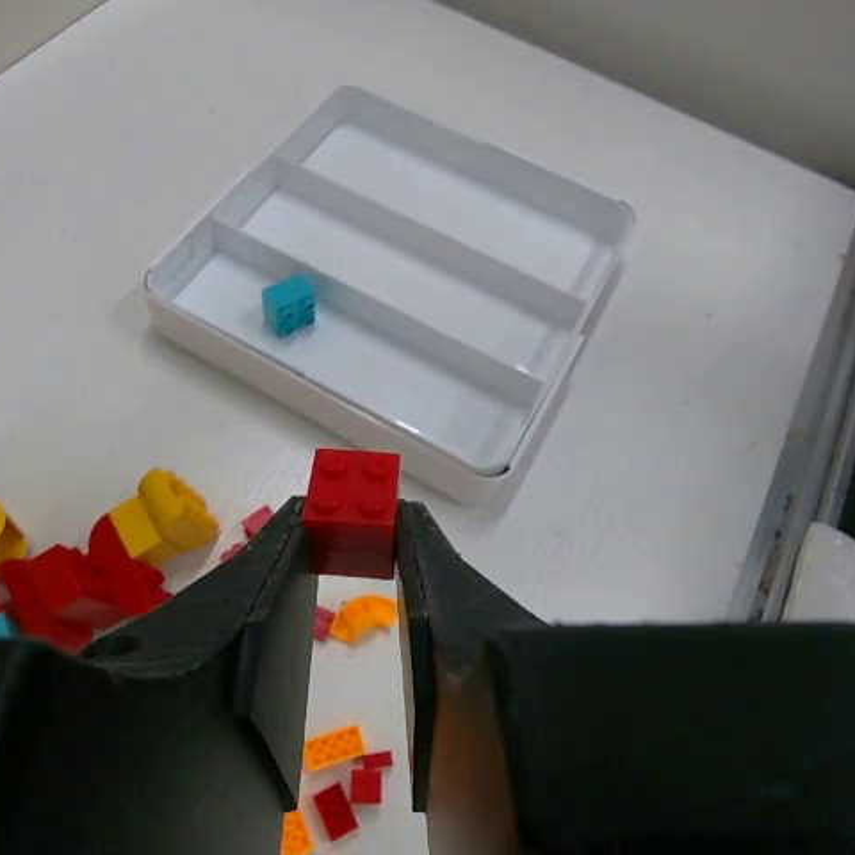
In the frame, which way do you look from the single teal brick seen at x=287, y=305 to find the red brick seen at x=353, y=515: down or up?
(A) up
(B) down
(B) down
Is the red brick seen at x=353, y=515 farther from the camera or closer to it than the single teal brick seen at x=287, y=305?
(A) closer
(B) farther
(A) closer
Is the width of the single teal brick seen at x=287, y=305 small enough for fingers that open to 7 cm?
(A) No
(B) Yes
(B) Yes
